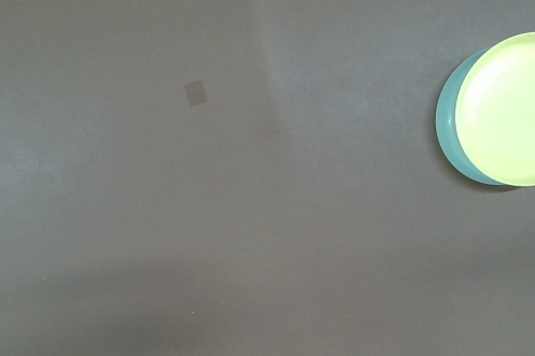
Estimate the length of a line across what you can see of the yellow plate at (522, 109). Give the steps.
Actual size: about 17.6 cm
Edge pixels: (508, 38), (508, 185)
Apparent size = 185 - 38 = 147 px
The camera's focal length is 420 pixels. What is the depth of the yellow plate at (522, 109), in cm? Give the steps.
Depth = focal length * actual size / apparent size = 420 * 17.6 / 147 = 50.3 cm
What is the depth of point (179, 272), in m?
0.591
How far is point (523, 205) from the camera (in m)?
0.559
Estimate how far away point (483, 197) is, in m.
0.560
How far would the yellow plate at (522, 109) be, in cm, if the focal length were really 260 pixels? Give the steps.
Depth = focal length * actual size / apparent size = 260 * 17.6 / 147 = 31.1 cm
